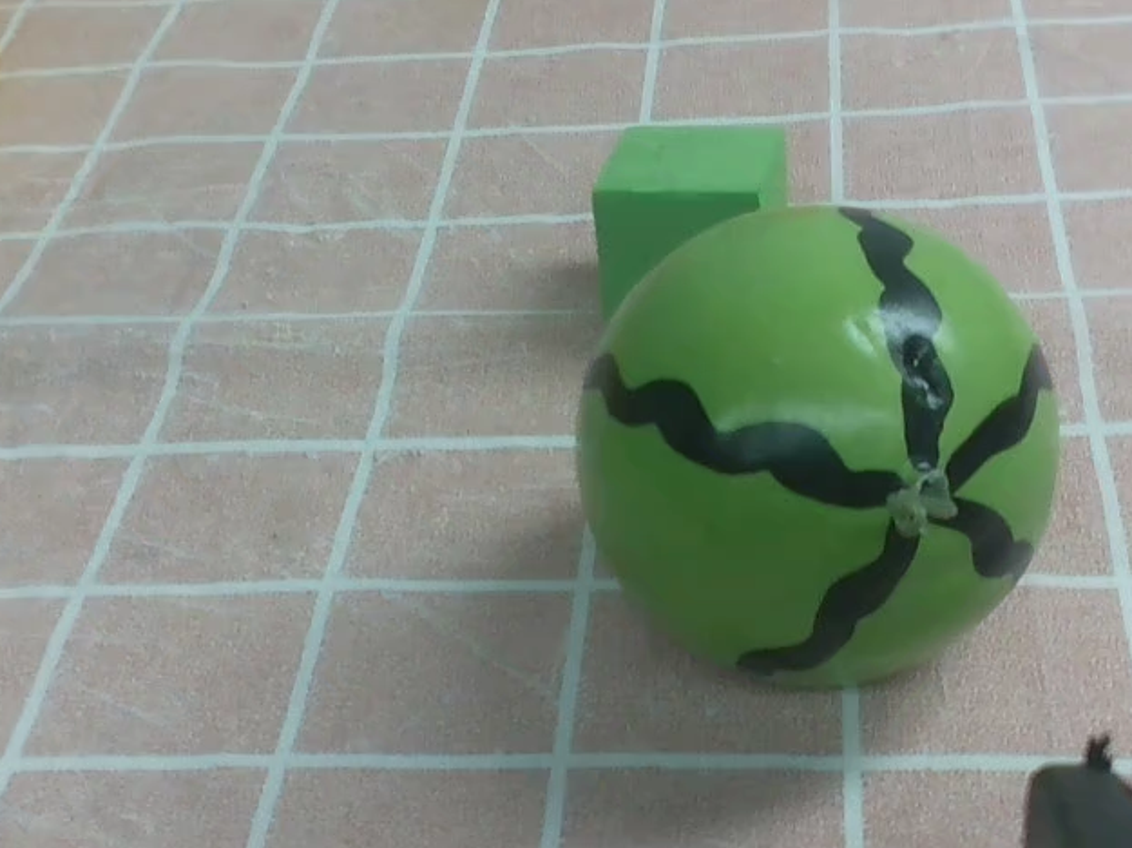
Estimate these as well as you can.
width of the toy watermelon (centimetres): 7.4
the toy watermelon depth (from camera) (centimetres): 23.4
